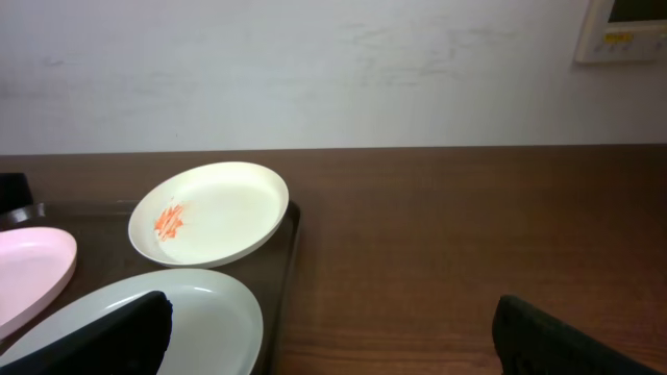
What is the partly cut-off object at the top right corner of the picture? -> It is a white panel or device with a dark screen, fixed to the wall.
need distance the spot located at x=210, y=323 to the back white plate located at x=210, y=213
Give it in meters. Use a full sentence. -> Between the spot located at x=210, y=323 and the back white plate located at x=210, y=213, the distance is 0.174 m.
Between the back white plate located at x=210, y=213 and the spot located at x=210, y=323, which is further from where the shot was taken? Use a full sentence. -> Comparing the back white plate located at x=210, y=213 and the spot located at x=210, y=323, the more distant object is the back white plate.
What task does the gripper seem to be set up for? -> It seems to be set up for handling dishes, perhaps clearing or cleaning them, though it isn't holding anything yet.
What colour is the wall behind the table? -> The wall is white.
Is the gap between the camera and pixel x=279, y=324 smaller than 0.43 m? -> Yes
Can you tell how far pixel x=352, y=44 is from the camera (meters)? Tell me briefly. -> From the lens, pixel x=352, y=44 is about 0.539 m away.
